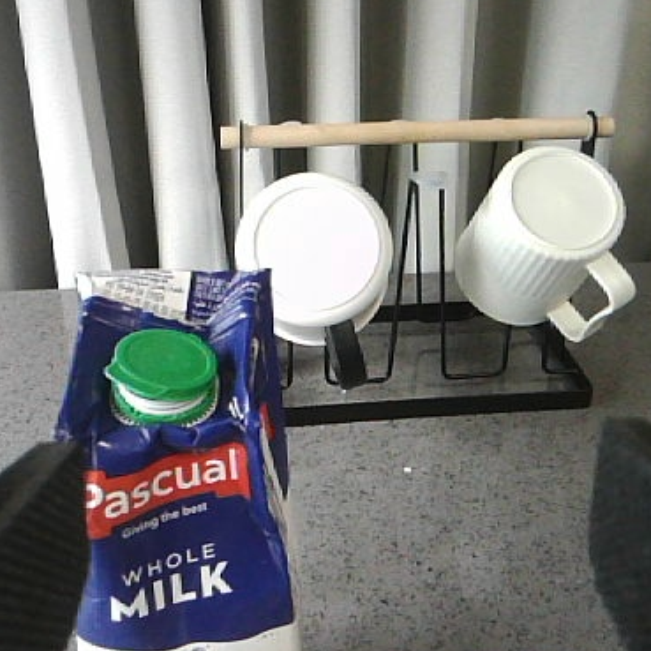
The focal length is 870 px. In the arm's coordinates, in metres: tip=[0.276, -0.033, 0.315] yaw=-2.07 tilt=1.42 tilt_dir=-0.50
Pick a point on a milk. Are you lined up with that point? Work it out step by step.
Milk: at (187, 537)
Where the gripper would land if lowered vertically: below the image
Offset right in the image ≈ -0.046 m
Offset up in the image ≈ 0.103 m
Image right, in the arm's axes = (cos(yaw), sin(yaw)) = (cos(-2.07), sin(-2.07)) = (-0.479, -0.878)
Image up, in the arm's axes = (-sin(yaw), cos(yaw)) = (0.878, -0.479)
Move = offset right × image right + offset up × image up = -0.046 × (-0.479, -0.878) + 0.103 × (0.878, -0.479) = (0.112, -0.009) m
New position = tip + move = (0.276, -0.033) + (0.112, -0.009) = (0.388, -0.042) m
Distance to move = √(0.112² + (-0.009)²) = 0.112 m
Lined up (within 0.02 m)? 0.112 ≥ 0.02, so no
